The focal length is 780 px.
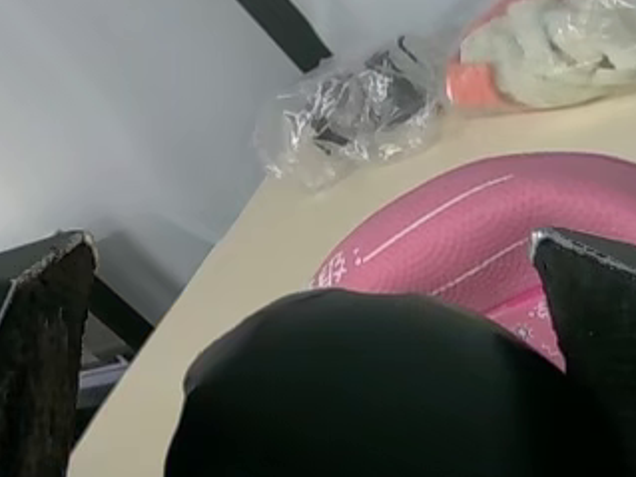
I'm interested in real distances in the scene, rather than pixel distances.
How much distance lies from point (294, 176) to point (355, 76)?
0.416 feet

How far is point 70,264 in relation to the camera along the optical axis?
3.56 inches

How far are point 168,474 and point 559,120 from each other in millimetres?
515

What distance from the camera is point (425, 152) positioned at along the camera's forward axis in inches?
25.97

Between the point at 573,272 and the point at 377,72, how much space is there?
0.61 m

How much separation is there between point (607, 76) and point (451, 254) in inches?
11.97

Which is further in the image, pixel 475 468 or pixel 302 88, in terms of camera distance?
pixel 302 88

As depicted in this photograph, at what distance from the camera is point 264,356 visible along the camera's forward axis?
3.03 inches

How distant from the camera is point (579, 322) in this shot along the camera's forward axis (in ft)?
0.30

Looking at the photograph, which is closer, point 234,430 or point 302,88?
point 234,430

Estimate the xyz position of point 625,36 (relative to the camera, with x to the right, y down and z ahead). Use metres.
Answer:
(0.180, -0.119, 0.475)

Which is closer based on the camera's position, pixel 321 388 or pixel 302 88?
pixel 321 388

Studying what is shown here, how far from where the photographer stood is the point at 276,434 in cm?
6.9

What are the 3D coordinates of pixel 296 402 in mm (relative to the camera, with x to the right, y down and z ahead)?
(-2, 15, 72)

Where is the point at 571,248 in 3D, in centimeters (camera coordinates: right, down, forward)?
(3.0, 0.1, 9.6)

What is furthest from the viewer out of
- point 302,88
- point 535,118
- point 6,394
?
point 302,88

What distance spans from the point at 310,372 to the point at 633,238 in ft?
0.50

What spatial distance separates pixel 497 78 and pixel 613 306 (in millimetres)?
499

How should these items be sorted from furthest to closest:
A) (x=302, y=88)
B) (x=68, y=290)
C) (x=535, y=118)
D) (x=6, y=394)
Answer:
(x=302, y=88) → (x=535, y=118) → (x=68, y=290) → (x=6, y=394)

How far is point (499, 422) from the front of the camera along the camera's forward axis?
74 mm

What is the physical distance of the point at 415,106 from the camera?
672 mm

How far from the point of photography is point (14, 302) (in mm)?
71

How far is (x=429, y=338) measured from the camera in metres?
0.08
